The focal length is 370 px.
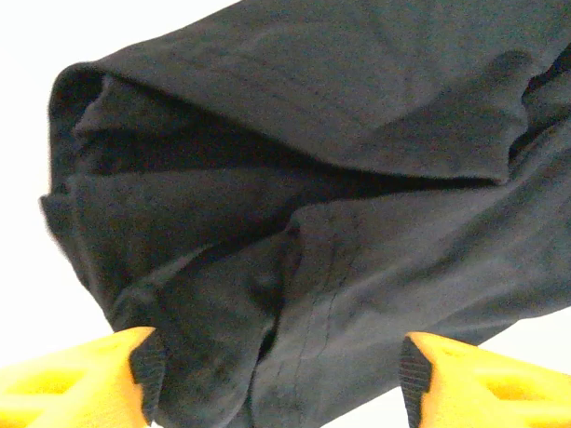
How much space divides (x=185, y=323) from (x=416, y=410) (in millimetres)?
67

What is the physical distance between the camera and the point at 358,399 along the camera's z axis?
0.151 metres

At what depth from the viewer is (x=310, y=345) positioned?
4.70 inches

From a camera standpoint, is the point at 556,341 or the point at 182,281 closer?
the point at 182,281

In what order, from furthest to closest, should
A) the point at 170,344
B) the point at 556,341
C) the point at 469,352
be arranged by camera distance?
the point at 556,341
the point at 170,344
the point at 469,352

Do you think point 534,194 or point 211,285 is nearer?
point 211,285

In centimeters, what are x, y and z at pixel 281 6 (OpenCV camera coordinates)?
(-0.1, -7.0, 12.3)

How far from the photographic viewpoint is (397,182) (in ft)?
0.402

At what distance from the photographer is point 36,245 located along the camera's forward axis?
116 mm

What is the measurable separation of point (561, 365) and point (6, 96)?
0.257 m

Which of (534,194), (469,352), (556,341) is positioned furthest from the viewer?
(556,341)

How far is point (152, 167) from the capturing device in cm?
11.4

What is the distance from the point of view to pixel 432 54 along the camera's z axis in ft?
0.459

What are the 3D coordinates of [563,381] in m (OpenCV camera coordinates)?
(0.050, 0.031, 0.067)

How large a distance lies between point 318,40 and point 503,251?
0.104m

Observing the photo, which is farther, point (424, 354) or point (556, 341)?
point (556, 341)

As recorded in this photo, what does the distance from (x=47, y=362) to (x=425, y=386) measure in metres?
0.078

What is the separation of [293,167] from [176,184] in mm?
37

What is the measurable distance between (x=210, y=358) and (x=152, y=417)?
2.4 centimetres

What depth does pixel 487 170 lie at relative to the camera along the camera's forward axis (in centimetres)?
11.4

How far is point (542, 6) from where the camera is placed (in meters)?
0.149

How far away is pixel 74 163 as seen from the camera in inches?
4.43

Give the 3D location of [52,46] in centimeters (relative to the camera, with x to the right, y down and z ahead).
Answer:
(-7.0, -5.1, 10.8)
